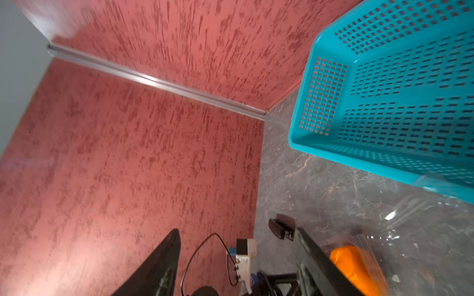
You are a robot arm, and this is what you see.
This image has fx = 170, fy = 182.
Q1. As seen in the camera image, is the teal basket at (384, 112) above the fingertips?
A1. yes

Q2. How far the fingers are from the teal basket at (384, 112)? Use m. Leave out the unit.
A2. 0.374

